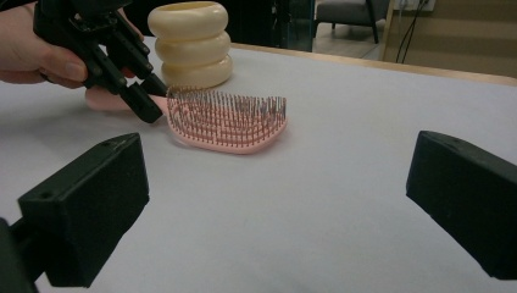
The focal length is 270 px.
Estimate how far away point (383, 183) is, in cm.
19.5
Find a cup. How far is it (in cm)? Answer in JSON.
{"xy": [192, 42], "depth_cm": 32.7}
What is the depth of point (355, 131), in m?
0.257
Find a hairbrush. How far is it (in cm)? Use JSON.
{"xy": [226, 122], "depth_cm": 24.5}
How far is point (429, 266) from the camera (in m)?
0.141
